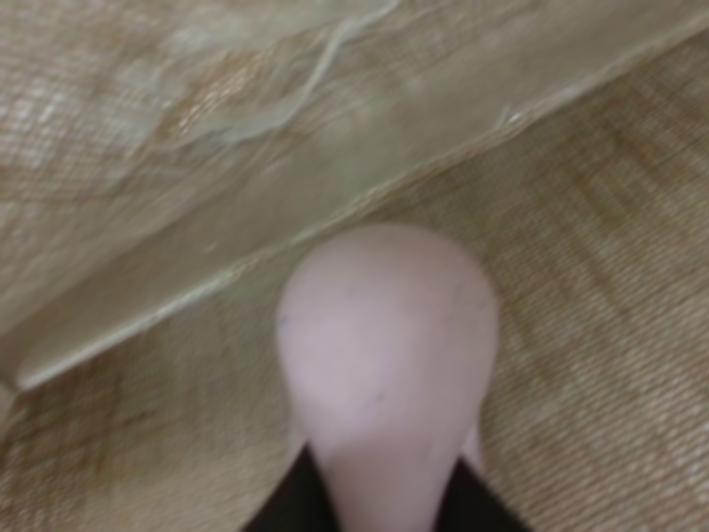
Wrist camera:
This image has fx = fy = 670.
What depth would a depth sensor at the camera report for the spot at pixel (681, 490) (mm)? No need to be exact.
99 mm
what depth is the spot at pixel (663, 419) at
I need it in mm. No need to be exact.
106 mm
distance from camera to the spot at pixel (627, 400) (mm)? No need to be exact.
114 mm
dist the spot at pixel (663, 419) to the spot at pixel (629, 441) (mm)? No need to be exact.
8 mm
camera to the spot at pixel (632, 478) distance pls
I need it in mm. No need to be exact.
110 mm
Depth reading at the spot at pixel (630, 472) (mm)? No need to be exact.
111 mm
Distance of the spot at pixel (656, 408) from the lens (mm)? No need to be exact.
109 mm
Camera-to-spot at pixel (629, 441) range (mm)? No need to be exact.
112 mm
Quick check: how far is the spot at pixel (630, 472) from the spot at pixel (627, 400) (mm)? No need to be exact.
12 mm
